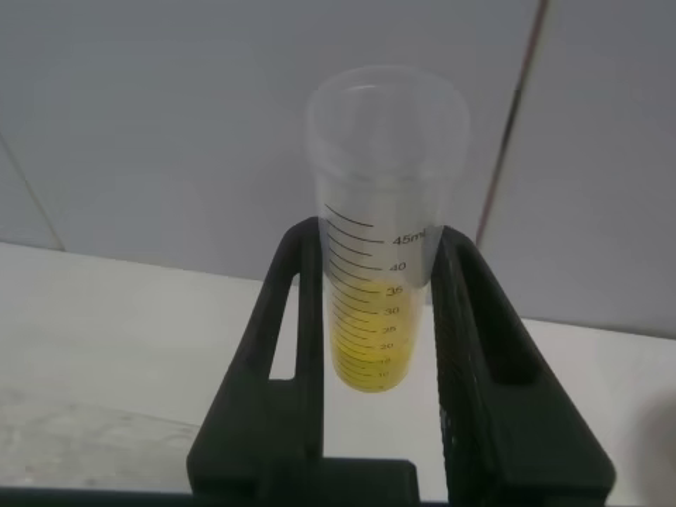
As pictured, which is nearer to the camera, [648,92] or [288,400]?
[288,400]

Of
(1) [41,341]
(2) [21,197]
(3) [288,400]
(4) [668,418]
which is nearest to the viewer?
(3) [288,400]

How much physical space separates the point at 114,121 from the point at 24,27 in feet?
0.254

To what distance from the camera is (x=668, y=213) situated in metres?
0.309

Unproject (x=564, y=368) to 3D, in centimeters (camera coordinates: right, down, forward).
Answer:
(18.1, 9.2, 36.2)

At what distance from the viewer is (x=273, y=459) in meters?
0.067

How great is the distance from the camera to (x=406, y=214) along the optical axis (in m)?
0.106

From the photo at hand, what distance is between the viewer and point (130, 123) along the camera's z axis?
0.340m

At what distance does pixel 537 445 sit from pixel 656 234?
0.322m

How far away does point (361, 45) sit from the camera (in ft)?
0.894

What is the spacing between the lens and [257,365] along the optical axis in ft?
0.274

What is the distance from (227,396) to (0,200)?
18.24 inches

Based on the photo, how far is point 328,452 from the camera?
31.5cm

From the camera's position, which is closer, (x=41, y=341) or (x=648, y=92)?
(x=648, y=92)

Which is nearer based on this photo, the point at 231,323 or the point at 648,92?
the point at 648,92

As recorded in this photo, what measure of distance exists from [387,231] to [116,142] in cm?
31.8

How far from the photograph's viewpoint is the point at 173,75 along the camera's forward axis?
30.8cm

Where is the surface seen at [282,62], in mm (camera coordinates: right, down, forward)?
(-35, -120, 288)

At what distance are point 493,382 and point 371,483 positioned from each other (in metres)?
0.030

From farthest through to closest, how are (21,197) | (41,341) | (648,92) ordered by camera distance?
1. (21,197)
2. (41,341)
3. (648,92)

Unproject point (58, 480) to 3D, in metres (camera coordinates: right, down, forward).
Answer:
(-0.185, 0.151, 0.298)

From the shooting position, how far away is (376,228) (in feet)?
0.354

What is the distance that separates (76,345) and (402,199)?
0.370 metres
